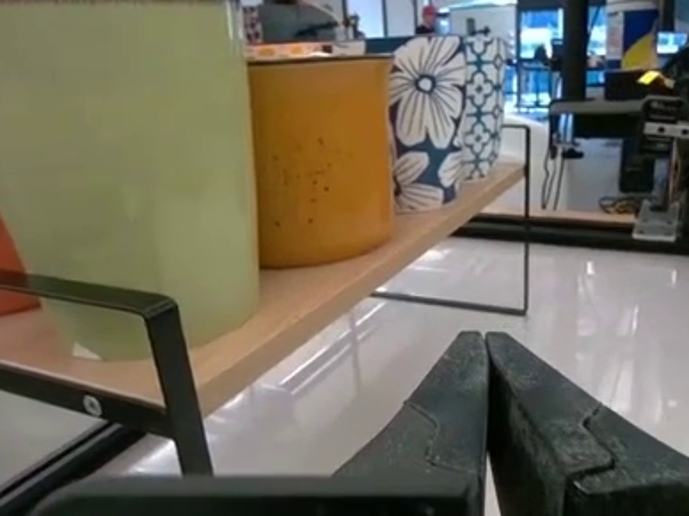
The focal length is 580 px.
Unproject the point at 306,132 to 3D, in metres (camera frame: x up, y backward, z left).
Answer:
(0.056, -0.263, 0.016)

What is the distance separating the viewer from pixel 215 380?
20.3 cm

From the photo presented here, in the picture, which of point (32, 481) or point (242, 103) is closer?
point (242, 103)

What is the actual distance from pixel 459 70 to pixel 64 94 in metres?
0.234

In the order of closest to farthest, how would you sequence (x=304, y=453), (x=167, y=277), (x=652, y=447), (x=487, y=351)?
(x=652, y=447) → (x=487, y=351) → (x=167, y=277) → (x=304, y=453)

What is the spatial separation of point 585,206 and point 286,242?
1071 mm

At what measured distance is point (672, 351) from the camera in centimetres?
44.9

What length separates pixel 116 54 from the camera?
17.6 cm

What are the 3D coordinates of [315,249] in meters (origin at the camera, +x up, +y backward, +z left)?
(0.004, -0.286, 0.013)

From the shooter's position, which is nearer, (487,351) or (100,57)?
(487,351)

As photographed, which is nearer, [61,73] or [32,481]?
[61,73]

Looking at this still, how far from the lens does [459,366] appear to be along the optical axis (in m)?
0.088

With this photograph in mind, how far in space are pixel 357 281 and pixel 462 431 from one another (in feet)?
0.688

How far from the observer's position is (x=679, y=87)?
50.5 cm

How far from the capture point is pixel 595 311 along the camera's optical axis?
0.539 meters

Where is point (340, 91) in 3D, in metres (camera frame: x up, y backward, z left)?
(0.075, -0.263, 0.001)

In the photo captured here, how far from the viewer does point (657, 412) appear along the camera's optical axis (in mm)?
377

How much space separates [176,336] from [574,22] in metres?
1.115

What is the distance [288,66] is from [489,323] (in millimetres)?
365

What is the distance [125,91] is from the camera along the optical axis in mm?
181

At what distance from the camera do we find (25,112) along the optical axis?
0.589ft

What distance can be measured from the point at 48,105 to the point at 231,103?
55mm

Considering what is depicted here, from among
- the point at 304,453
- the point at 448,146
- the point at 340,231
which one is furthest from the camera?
the point at 304,453
